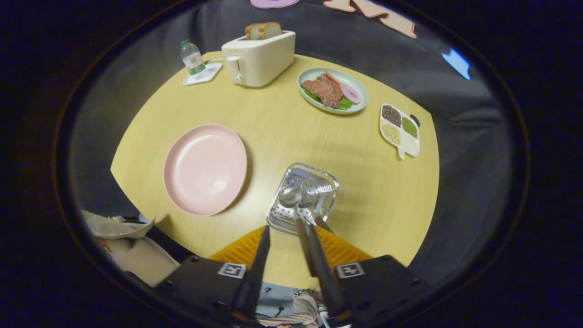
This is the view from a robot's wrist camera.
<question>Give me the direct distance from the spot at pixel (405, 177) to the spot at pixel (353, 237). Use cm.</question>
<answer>23.6</answer>
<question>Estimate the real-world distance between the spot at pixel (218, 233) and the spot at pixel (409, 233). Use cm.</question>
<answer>50.6</answer>
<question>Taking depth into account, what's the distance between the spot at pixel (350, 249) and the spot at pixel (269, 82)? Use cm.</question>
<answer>47.1</answer>
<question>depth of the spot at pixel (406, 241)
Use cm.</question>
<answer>29.2</answer>
